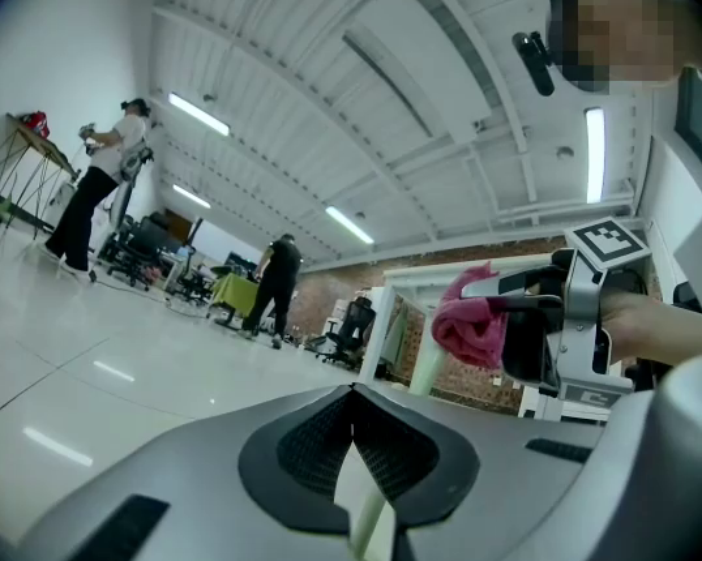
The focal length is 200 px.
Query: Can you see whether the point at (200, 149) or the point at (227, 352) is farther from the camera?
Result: the point at (200, 149)
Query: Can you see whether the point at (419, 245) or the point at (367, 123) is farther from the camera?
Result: the point at (419, 245)
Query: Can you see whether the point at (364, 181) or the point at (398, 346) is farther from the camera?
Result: the point at (364, 181)
